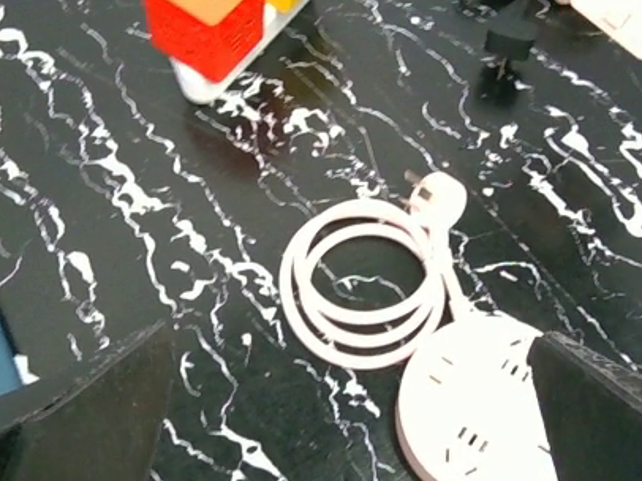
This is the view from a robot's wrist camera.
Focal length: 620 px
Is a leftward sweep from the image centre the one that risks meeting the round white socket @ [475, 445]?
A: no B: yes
A
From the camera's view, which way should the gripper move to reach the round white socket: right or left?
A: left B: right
B
